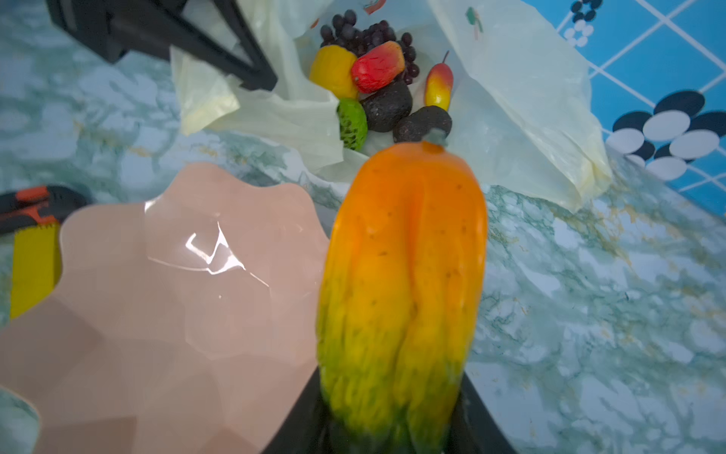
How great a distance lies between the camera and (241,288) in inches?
10.50

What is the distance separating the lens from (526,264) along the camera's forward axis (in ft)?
1.16

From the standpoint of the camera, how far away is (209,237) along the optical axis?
265 mm

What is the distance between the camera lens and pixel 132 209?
23.0cm

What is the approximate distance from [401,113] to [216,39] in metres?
0.24

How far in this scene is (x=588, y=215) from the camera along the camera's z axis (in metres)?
0.41

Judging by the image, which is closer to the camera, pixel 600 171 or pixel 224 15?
pixel 224 15

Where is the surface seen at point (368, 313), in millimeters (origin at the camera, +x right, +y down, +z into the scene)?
(-3, 21, 62)

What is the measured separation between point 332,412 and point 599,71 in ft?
1.99

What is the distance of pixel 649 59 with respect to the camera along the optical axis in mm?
395

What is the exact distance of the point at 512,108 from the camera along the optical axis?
0.718ft

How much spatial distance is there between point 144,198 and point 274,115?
8.65 inches

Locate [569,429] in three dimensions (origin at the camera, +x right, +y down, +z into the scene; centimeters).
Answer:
(21.2, 22.5, 29.0)

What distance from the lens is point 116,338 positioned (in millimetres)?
220

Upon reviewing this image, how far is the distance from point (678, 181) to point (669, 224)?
124 millimetres

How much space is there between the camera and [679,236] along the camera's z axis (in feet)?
1.43

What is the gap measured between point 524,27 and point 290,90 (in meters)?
0.25

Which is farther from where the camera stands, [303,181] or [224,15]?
[303,181]

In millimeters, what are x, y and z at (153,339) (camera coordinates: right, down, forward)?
(-210, 102, 232)

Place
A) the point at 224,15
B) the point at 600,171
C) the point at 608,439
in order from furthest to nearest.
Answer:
the point at 608,439
the point at 600,171
the point at 224,15

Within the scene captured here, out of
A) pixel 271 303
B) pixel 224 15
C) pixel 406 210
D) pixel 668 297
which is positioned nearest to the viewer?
pixel 406 210

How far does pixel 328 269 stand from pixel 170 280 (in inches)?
10.74

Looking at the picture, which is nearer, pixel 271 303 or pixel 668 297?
pixel 271 303
